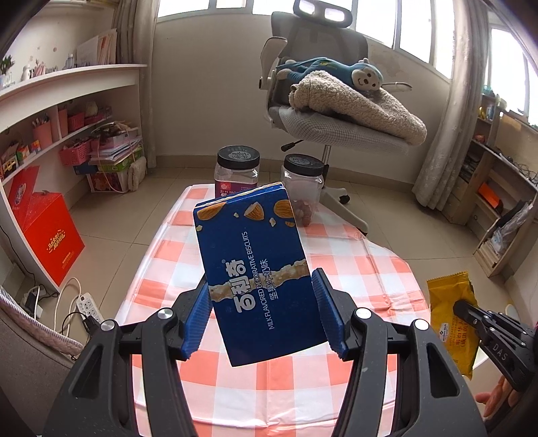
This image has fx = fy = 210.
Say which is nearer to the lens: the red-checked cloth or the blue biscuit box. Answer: blue biscuit box
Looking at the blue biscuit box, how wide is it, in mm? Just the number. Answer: 53
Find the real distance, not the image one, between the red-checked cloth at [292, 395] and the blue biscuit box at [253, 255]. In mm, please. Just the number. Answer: 253
